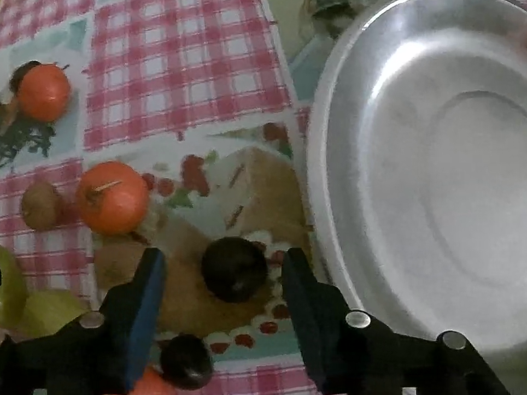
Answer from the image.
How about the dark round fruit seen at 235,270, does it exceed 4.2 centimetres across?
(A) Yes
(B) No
(B)
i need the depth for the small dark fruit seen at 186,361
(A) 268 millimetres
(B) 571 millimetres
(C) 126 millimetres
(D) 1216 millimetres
(C)
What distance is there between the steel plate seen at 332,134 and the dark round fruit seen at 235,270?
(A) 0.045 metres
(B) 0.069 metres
(B)
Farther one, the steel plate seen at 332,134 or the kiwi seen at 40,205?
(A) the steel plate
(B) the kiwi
(B)
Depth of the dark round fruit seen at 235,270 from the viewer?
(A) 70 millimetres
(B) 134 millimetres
(B)
